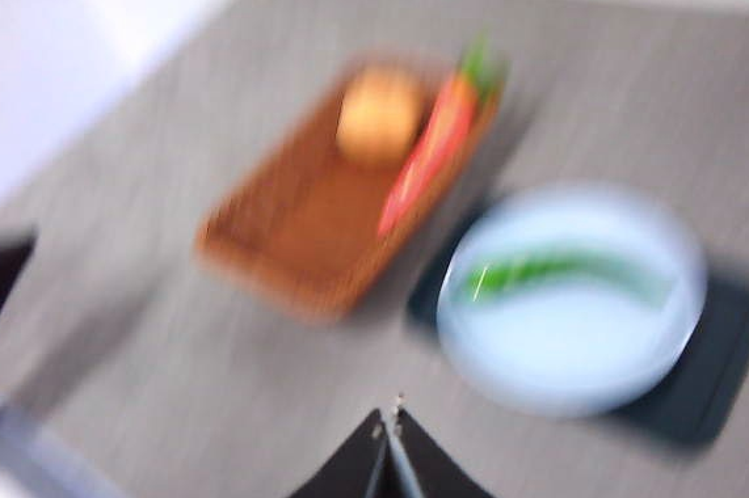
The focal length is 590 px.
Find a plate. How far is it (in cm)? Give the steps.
Location: (568, 345)
Edge pixels: (452, 259), (689, 337)
Span in the image = √((689 - 452)² + (337 - 259)²) = 250 px
Actual span ≈ 19.8 cm
Depth = focal length × actual span / span in the image = 590 × 19.8 / 250 = 46.7 cm
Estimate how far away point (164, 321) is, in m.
0.605
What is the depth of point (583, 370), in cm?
46.5
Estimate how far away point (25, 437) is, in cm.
55.6
